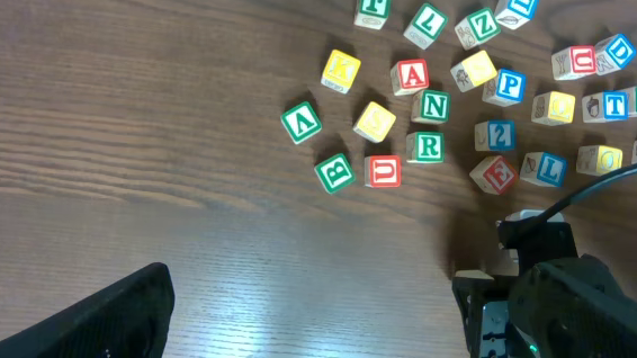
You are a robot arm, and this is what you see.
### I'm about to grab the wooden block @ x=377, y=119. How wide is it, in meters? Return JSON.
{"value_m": 0.031}

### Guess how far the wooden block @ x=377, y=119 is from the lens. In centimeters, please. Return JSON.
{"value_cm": 36.2}

